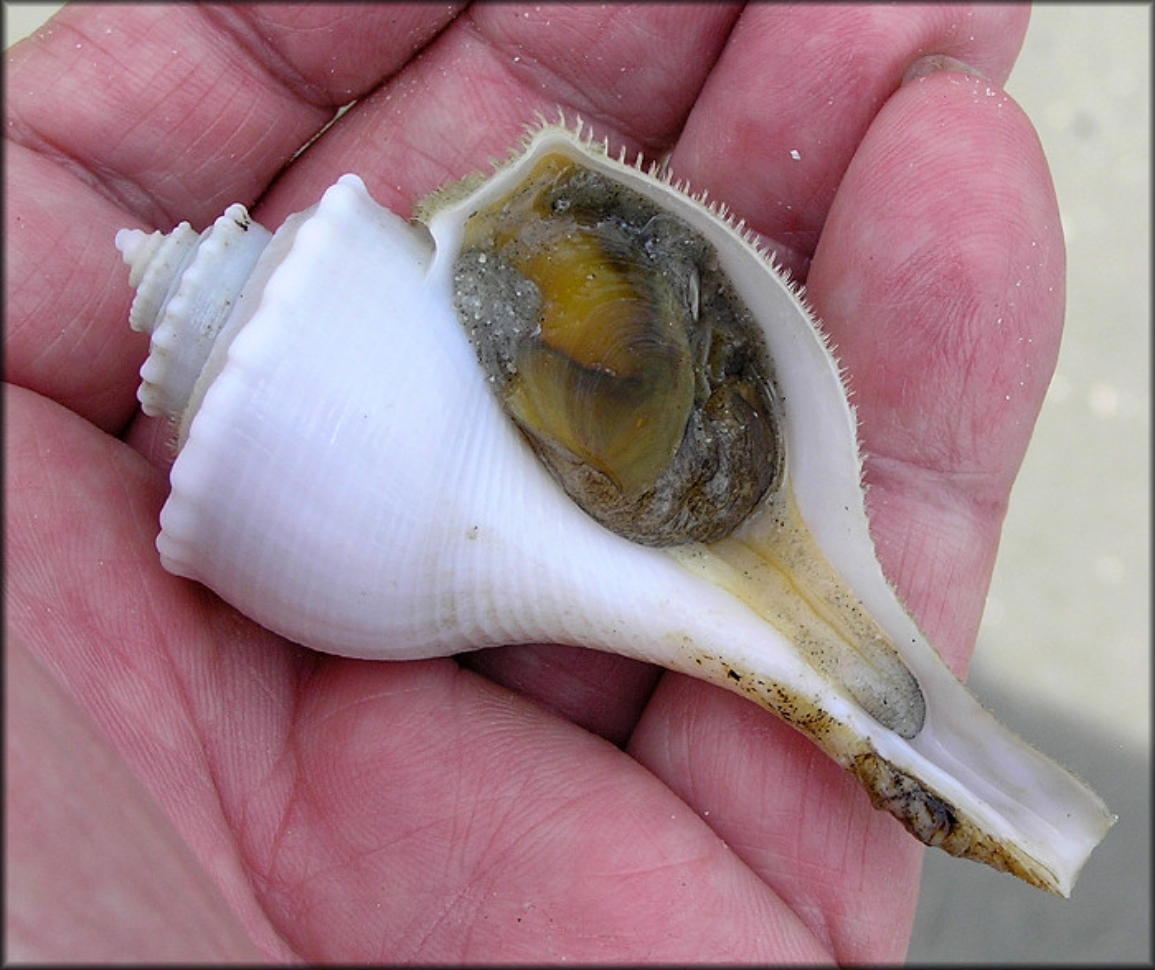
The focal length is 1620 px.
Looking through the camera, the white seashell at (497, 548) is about 13.2cm away.
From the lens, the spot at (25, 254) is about 14.4cm away.
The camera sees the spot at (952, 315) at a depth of 14.0cm.
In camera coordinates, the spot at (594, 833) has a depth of 13.1cm.
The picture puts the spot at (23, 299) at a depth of 14.3cm.
